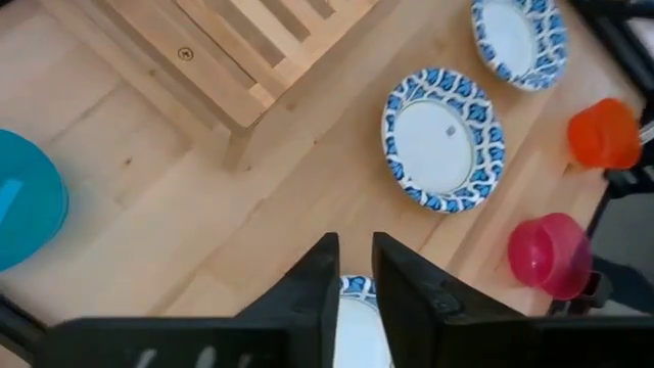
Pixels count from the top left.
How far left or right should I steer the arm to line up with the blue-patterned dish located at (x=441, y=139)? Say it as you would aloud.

right one hundred forty millimetres

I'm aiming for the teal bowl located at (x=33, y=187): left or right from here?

left

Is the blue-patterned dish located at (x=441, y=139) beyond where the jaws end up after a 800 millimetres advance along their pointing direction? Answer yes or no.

no

